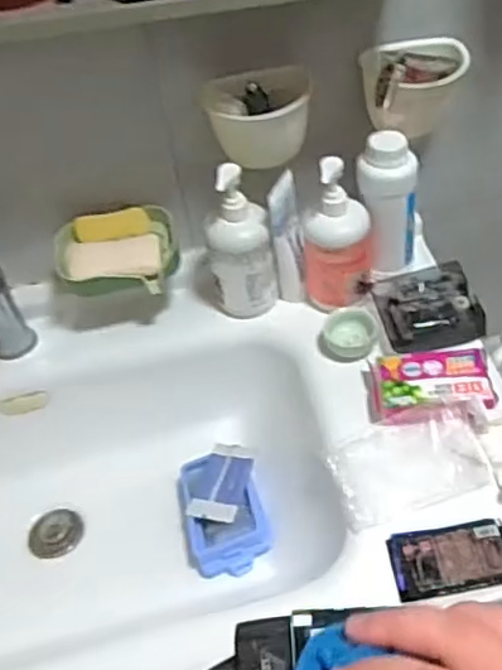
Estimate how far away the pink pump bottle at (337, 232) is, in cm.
80.9
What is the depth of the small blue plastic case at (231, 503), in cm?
80.8
